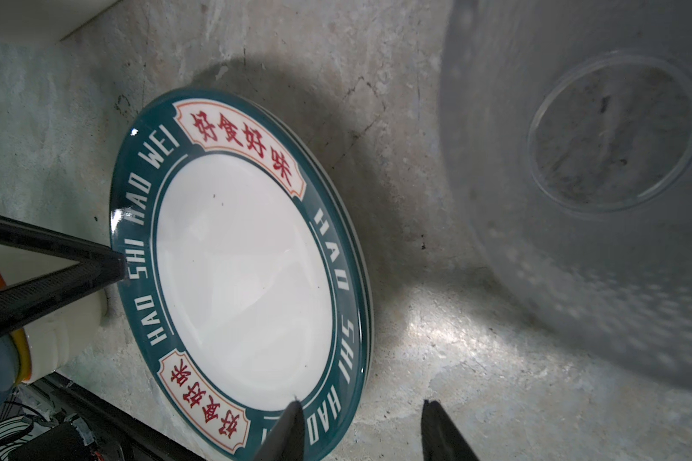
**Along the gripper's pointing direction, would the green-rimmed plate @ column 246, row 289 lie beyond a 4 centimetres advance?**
yes

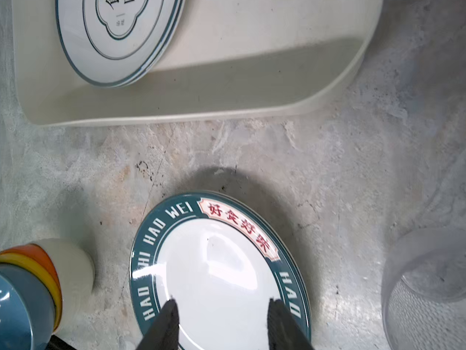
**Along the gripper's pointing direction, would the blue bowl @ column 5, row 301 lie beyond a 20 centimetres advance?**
no

